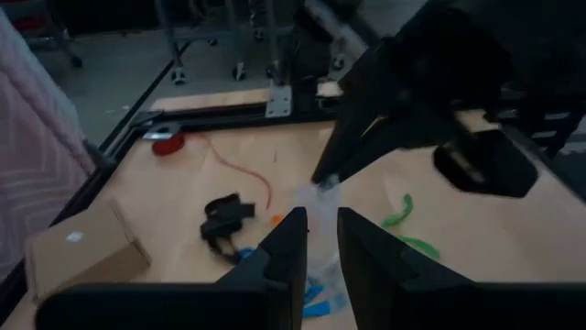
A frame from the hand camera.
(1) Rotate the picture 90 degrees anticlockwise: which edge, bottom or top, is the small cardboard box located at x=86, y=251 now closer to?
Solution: Bottom
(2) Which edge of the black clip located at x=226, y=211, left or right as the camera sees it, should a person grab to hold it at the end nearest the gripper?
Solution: Right
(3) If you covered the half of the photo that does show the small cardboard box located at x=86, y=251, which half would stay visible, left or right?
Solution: Right
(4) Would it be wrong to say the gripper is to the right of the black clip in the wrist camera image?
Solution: No
